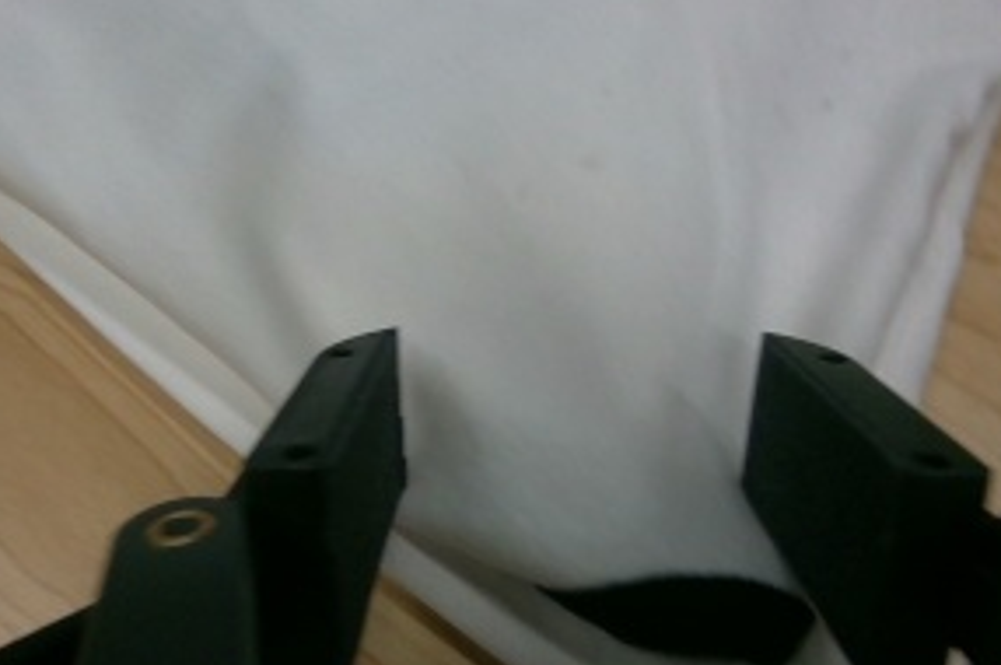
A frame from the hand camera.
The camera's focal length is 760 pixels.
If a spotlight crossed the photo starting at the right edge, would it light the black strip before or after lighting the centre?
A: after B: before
B
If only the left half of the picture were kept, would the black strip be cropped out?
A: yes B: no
A
